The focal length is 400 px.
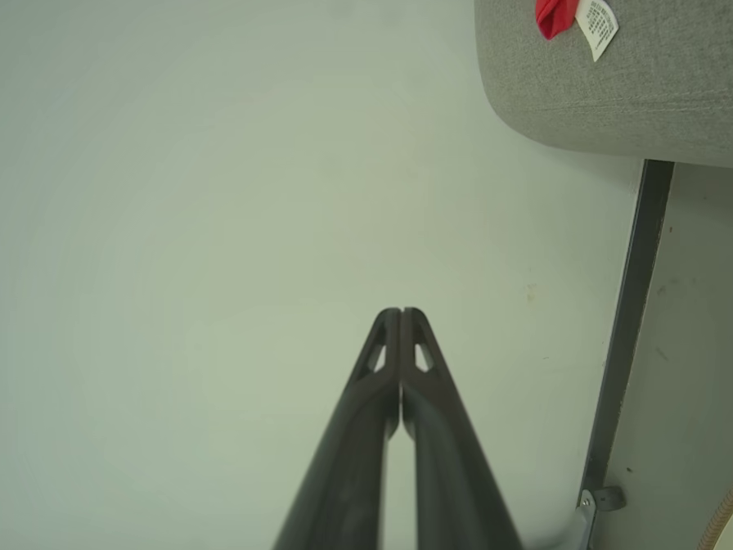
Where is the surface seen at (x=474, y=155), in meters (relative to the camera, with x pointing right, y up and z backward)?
(0.144, 0.158, -0.518)

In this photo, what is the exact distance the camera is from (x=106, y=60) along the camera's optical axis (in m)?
0.47

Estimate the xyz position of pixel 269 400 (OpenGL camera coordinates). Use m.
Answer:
(-0.151, -0.200, -0.650)

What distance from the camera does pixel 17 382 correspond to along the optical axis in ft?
1.99

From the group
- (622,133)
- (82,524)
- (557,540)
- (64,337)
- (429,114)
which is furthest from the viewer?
(557,540)

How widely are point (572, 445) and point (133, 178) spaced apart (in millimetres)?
840

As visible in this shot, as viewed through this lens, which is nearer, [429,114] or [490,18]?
[490,18]

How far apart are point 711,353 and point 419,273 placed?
1.371 feet

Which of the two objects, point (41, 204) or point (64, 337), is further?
point (64, 337)

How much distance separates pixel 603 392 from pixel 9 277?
3.019ft

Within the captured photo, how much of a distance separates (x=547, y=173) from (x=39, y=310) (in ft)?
2.33

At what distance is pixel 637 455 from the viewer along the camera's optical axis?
25.52 inches

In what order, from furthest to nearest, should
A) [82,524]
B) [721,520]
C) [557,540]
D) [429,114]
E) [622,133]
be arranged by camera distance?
1. [557,540]
2. [82,524]
3. [429,114]
4. [721,520]
5. [622,133]

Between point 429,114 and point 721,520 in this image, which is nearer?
point 721,520

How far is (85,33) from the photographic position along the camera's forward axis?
453mm

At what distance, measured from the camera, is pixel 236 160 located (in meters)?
0.51

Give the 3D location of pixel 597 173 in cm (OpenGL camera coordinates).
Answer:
(32.9, 14.6, -53.1)

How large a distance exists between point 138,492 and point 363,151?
2.195 feet

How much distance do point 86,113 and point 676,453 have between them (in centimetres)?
92.9

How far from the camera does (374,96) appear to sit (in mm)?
490

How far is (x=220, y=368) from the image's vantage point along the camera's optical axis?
0.62 m

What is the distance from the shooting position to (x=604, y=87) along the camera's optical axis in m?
0.21

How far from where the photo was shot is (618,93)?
7.87 inches
